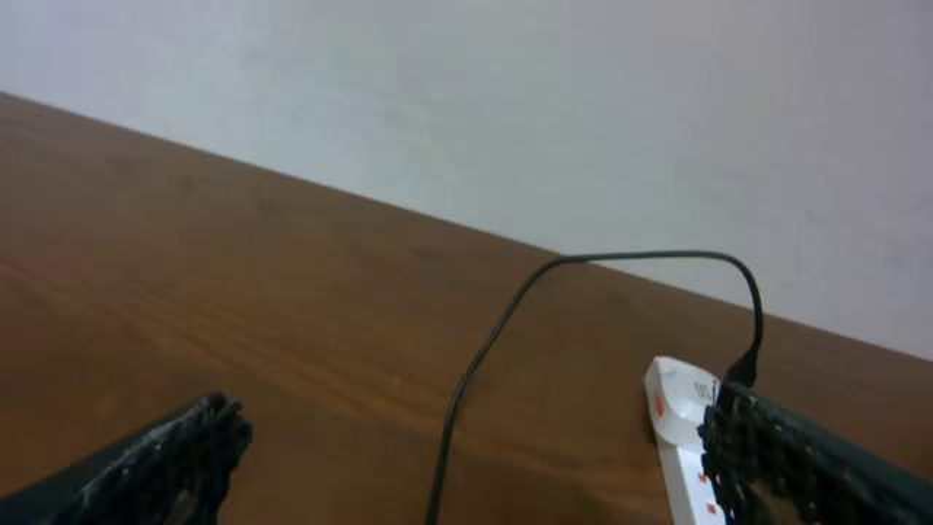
the white adapter horizontal side vs hand ... right
the white adapter distance from lens ... 0.327 meters
